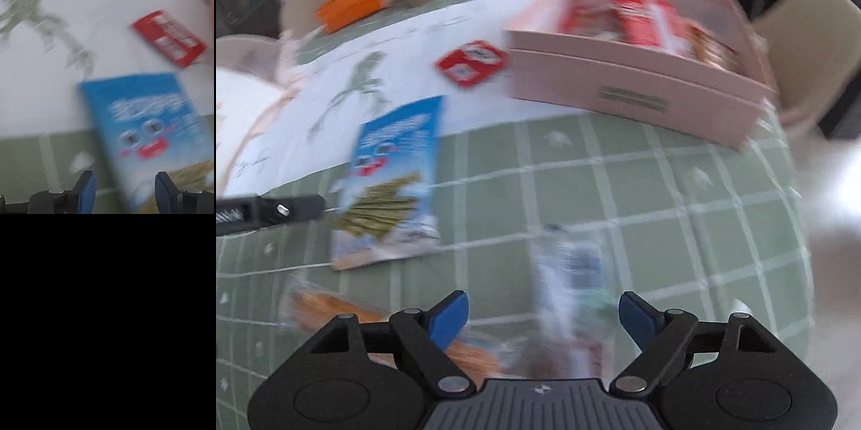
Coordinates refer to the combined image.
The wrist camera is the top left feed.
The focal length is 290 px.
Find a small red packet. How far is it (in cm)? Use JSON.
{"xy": [167, 37], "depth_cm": 30.5}
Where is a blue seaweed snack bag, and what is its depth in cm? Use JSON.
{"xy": [153, 132], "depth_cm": 21.9}
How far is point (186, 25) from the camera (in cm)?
34.2
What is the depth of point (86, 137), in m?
0.216
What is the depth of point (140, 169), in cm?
20.0
